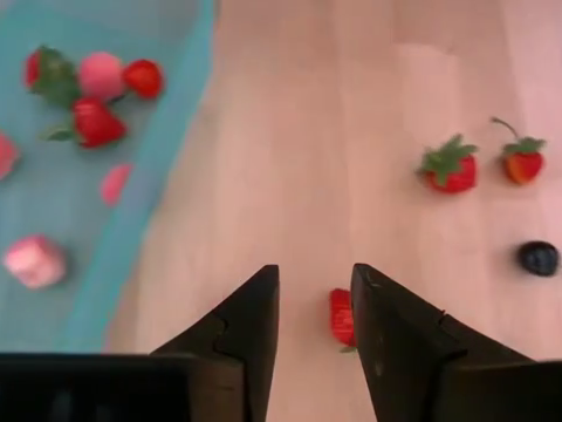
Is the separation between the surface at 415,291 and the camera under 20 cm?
No.
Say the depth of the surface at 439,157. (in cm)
26.1 cm.
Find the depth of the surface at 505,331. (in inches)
9.9 in.
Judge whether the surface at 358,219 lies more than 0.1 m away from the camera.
Yes.
